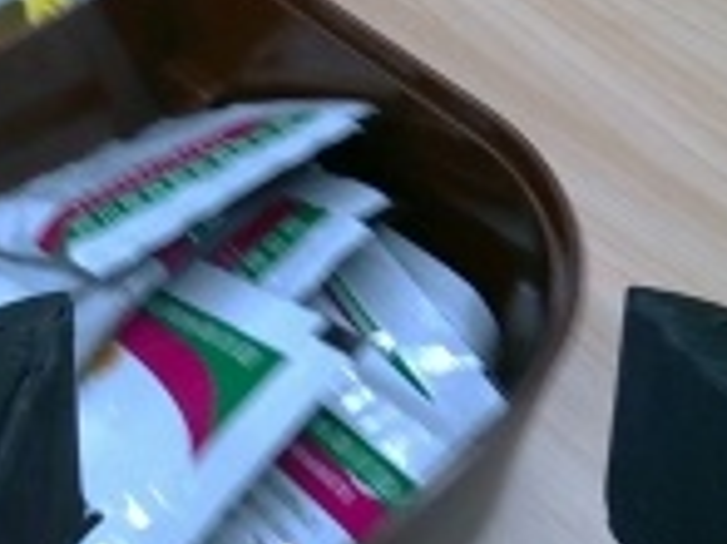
Prompt: Depth of the point at (353, 32) from the viewer? Roughly is fine. Spell it out.
Response: two hundred seven millimetres

Prompt: At what distance from the camera does the point at (145, 427) appear? Roughly is fine. Spell it out.
Response: one hundred seventy-three millimetres

Prompt: What is the Euclidean distance between the point at (408, 81) and the point at (111, 22)? Roughly is fine. Spell it out.
Response: seventy-one millimetres

Prompt: depth check: the point at (111, 22) vs the point at (675, 403), which is farther
Response: the point at (111, 22)

